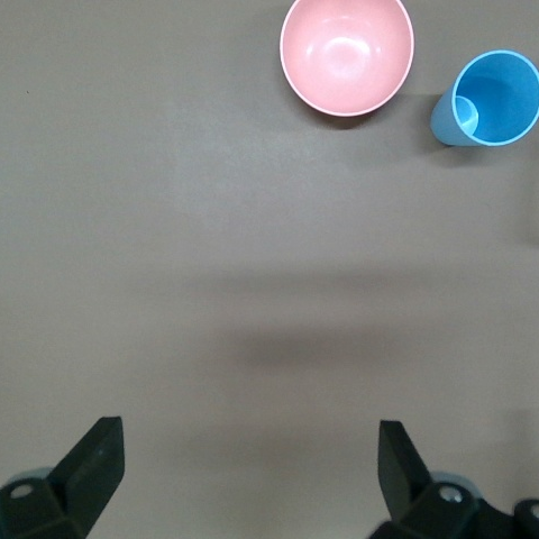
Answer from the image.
- how far till the fingertips are even with the blue cup
- 32.3 centimetres
- how far till the fingertips are even with the pink bowl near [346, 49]
- 34.1 centimetres
- Should the end effector go left or right so it's aligned with the pink bowl?
- Right
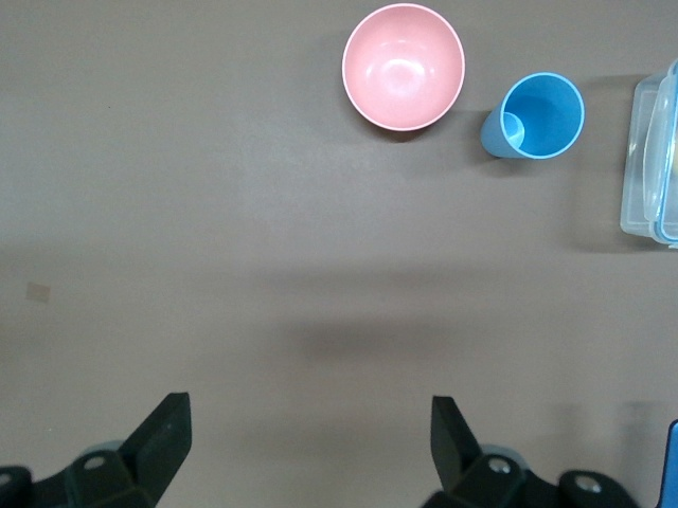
- how far till the fingertips are even with the pink bowl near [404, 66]
- 35.1 centimetres
- how far till the fingertips are even with the blue cup
- 32.9 centimetres
- Should the end effector go left or right so it's aligned with the pink bowl?
- Right
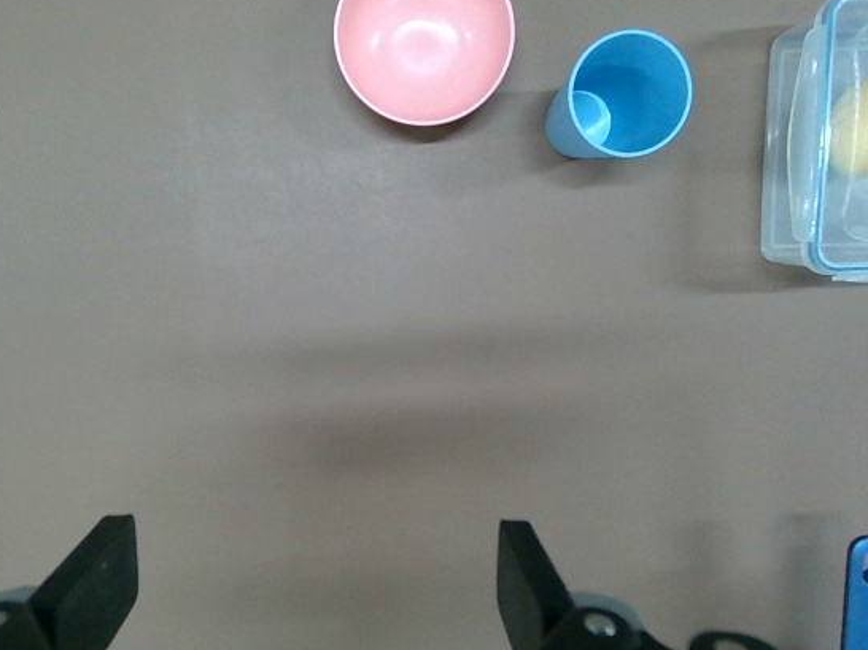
- how far till the fingertips are even with the pink bowl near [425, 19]
- 35.9 centimetres
- how far till the fingertips are even with the blue cup
- 34.4 centimetres
- Should the end effector go left or right so it's aligned with the blue cup?
- Right
